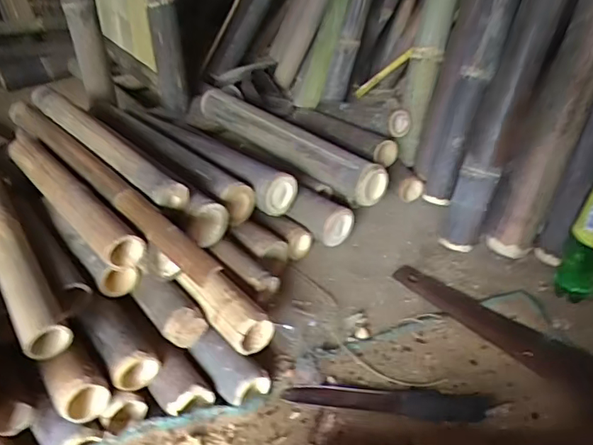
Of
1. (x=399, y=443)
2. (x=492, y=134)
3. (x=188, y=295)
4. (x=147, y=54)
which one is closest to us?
(x=399, y=443)

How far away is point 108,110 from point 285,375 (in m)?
0.691

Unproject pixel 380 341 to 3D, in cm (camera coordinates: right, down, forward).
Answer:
(12.3, 17.4, 72.4)

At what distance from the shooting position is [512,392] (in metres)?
0.656

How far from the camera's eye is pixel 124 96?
1275 mm

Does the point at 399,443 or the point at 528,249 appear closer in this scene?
the point at 399,443

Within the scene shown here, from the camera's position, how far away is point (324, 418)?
2.059ft

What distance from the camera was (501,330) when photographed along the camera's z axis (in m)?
0.732

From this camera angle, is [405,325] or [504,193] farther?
[504,193]

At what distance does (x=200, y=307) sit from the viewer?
2.197ft

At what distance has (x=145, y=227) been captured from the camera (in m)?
0.655

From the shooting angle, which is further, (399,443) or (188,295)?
(188,295)

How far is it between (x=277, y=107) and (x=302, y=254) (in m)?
0.661

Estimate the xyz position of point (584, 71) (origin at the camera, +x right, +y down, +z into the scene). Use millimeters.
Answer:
(423, -222, 730)

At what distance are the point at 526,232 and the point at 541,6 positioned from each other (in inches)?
13.67

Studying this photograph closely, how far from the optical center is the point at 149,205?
680mm

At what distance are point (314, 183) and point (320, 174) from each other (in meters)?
0.027

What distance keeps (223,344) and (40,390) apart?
0.222m

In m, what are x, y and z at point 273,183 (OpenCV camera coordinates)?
(-0.038, -0.066, 0.832)

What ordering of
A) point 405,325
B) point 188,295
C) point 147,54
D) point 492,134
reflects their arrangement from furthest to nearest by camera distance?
point 147,54
point 492,134
point 405,325
point 188,295

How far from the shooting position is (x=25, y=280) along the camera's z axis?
0.597 m

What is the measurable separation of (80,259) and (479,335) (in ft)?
1.900

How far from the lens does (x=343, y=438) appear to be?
599mm
